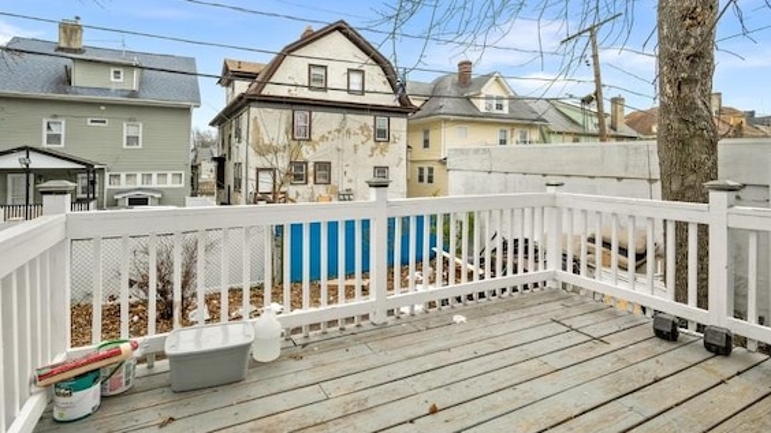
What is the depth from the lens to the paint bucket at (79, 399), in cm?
183.3
